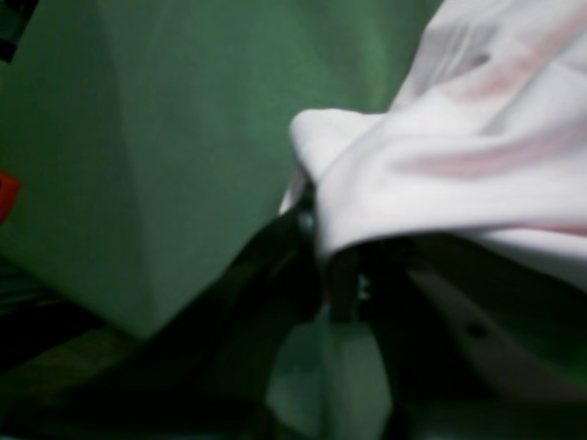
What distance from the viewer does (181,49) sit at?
0.640ft

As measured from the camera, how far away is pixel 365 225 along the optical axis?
0.098 m

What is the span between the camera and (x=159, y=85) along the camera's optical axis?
0.197 meters

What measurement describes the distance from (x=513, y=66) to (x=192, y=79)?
6.33 inches

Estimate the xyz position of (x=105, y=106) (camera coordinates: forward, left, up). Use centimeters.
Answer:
(20.6, 10.8, 6.6)

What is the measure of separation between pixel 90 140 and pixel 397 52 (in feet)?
0.584

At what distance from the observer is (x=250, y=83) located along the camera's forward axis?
0.182m

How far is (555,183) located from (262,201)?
0.132 m

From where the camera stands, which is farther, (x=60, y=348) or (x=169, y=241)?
(x=60, y=348)

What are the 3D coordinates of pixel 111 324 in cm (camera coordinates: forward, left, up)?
(19.5, 10.0, -5.8)

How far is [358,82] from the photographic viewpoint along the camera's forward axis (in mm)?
165

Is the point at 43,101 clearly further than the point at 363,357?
Yes

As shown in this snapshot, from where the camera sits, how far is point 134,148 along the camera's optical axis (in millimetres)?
198

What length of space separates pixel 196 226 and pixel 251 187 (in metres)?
0.037

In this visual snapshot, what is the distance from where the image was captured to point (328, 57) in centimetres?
17.0

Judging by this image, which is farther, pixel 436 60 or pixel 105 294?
pixel 105 294

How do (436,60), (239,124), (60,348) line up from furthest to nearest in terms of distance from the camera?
(60,348) → (239,124) → (436,60)

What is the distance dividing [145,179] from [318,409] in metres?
0.151

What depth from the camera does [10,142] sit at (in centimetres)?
22.2

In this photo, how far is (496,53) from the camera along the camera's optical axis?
13.3cm

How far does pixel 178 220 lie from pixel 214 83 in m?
0.077

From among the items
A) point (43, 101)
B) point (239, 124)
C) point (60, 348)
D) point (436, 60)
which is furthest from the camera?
point (60, 348)

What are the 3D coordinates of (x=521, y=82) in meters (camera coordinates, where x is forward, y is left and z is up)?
(0.132, -0.097, 0.059)
